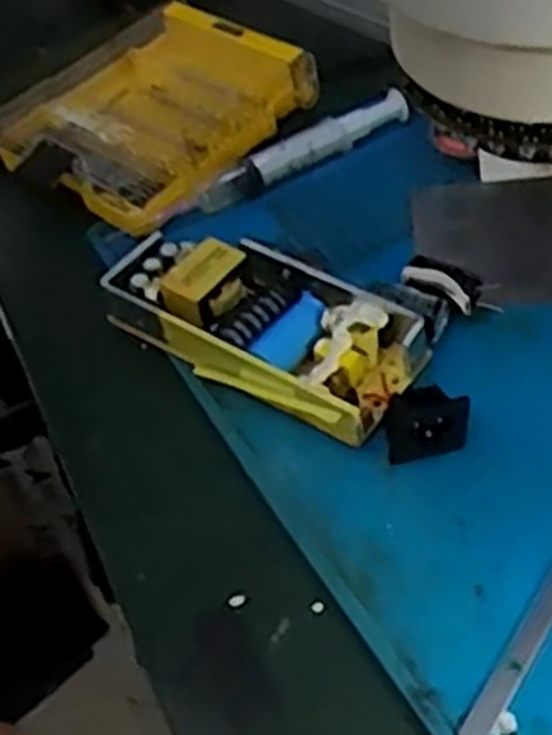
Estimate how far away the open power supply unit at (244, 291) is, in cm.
41.4
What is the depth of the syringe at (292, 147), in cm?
49.9
